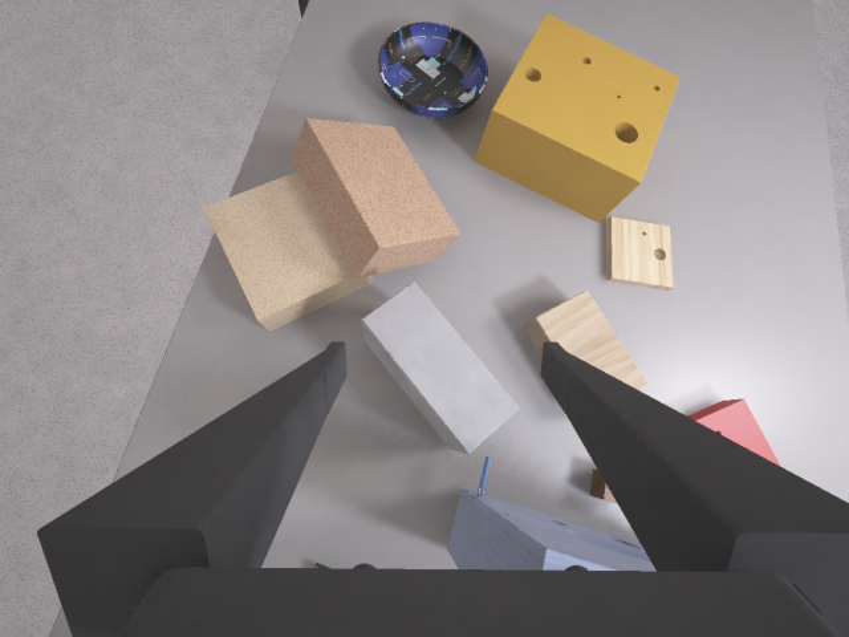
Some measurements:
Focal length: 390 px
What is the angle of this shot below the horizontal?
73°
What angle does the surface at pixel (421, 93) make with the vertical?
90°
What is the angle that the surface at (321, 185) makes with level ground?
60°
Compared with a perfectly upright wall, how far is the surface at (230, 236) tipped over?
90°
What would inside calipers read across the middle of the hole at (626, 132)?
2.4 centimetres
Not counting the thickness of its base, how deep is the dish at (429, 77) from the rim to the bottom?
2.5 centimetres
